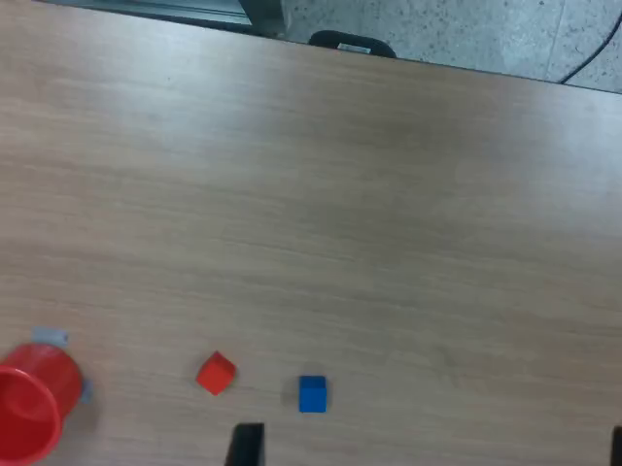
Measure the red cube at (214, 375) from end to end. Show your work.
Real size ≈ 3.3 cm
Endpoints: (205, 387), (228, 359)
Apparent size = √((228 - 205)² + (387 - 359)²) = 36 px
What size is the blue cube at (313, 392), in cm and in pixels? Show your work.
Real size ≈ 3.3 cm
Endpoints: (313, 376), (313, 412)
Apparent size = 412 - 376 = 36 px
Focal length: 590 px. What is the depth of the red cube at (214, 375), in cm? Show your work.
Depth = focal length × real size / apparent size = 590 × 3.3 / 36 = 54.1 cm
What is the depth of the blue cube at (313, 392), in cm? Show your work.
Depth = focal length × real size / apparent size = 590 × 3.3 / 36 = 54.1 cm
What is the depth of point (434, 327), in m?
0.570
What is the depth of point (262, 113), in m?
0.526
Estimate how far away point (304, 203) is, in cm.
54.3
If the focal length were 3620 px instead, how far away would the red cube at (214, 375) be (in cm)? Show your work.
Depth = focal length × real size / apparent size = 3620 × 3.3 / 36 = 331.8 cm
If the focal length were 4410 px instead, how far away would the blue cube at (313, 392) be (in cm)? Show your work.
Depth = focal length × real size / apparent size = 4410 × 3.3 / 36 = 404.2 cm
